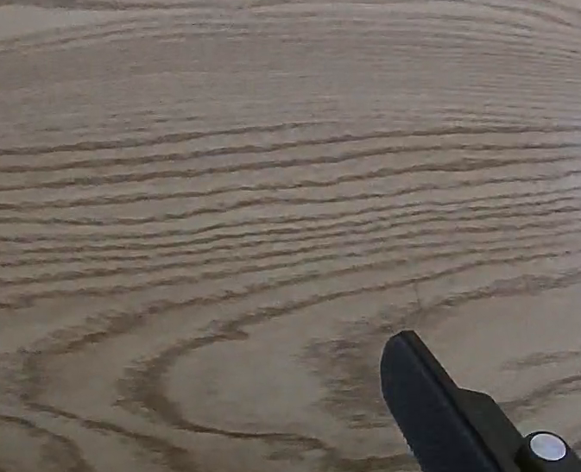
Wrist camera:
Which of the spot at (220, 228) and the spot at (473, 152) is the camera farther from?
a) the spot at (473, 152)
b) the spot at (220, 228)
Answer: a)
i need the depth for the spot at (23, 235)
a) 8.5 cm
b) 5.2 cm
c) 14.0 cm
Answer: c)
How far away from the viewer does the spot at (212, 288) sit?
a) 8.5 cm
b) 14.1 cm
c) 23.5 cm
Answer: b)
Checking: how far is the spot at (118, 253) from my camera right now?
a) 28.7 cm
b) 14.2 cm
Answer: b)
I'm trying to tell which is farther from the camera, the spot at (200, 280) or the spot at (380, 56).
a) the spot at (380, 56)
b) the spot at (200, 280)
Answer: a)
